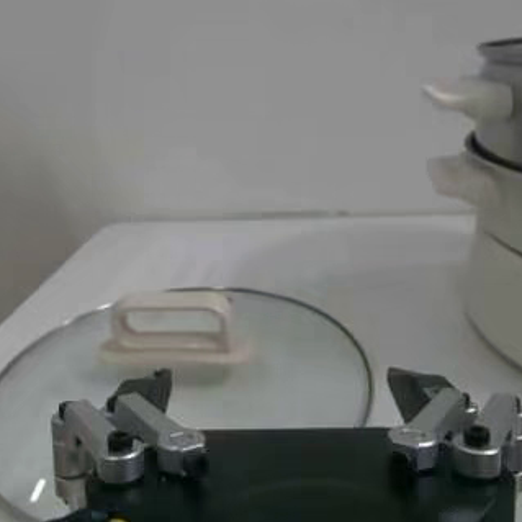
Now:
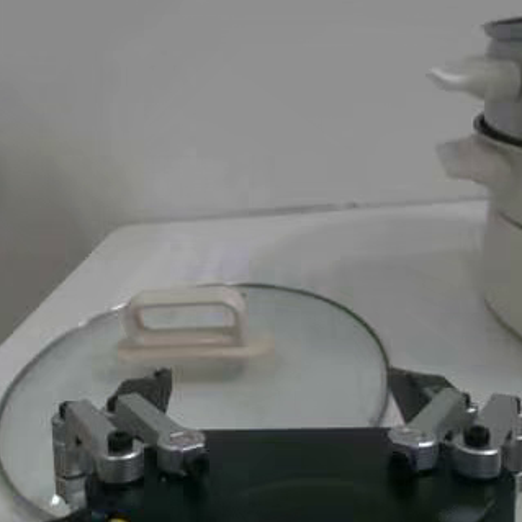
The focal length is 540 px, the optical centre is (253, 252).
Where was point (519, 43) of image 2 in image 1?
[512, 67]
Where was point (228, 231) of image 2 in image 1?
[217, 233]
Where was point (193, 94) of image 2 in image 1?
[189, 95]
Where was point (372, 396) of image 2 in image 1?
[355, 405]
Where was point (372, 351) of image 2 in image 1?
[355, 361]
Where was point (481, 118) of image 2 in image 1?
[472, 137]
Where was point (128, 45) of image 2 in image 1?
[125, 42]
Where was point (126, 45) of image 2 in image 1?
[124, 42]
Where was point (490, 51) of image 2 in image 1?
[483, 72]
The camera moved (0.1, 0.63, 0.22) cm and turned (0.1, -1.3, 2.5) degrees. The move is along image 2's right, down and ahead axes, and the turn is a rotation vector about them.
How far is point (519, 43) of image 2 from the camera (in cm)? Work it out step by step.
Same point in image 1: (512, 67)
Lens distortion: small
With the camera's turn undone = (512, 67) rotated by (-0.1, 1.3, -2.5) degrees = (519, 55)
Parallax in y = 55 - 43 = 12 px
Pixels from centre = 55 - 252 = -197 px
Depth = (focal length · move down - pixels from centre · move ahead) / parallax = (540 · 0.63 - (-197) · 0.22) / 12 = (340.2 - (-43.34)) / 12 = 383.54 / 12 = 32.0 cm
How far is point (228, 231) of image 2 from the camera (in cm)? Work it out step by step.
Same point in image 1: (217, 233)
Lens distortion: small
With the camera's turn undone = (217, 233) rotated by (-0.1, 1.3, -2.5) degrees = (229, 235)
Parallax in y = 235 - 231 = 4 px, too small to triangulate
Depth ≈ 68.5 cm
